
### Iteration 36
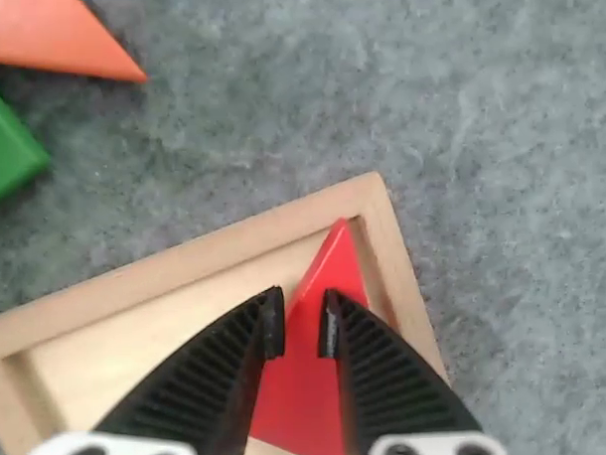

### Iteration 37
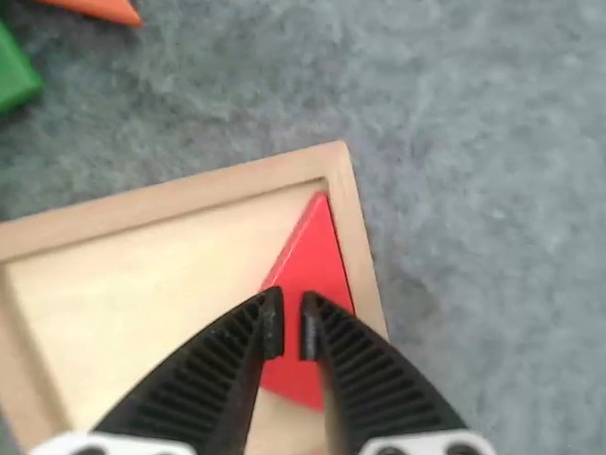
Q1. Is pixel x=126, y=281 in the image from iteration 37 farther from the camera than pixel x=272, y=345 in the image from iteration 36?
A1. yes

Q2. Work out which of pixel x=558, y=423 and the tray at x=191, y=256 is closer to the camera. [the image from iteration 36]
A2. tray at x=191, y=256

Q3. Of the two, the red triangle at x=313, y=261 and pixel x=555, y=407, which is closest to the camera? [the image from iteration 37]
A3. red triangle at x=313, y=261

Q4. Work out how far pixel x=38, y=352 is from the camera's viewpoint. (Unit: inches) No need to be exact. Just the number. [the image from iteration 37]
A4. 5

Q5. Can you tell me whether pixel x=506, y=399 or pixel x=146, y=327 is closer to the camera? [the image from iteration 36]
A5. pixel x=146, y=327

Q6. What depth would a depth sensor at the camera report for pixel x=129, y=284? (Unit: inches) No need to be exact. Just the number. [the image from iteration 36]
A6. 5

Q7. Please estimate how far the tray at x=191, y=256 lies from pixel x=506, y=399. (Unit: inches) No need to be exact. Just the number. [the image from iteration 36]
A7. 5

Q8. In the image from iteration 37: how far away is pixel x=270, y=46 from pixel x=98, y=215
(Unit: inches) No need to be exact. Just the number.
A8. 3

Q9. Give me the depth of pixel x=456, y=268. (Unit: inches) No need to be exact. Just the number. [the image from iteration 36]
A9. 6

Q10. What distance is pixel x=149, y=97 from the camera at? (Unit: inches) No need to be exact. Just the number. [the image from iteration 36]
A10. 5

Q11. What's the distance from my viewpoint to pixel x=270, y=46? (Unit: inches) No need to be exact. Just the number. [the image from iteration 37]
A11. 6

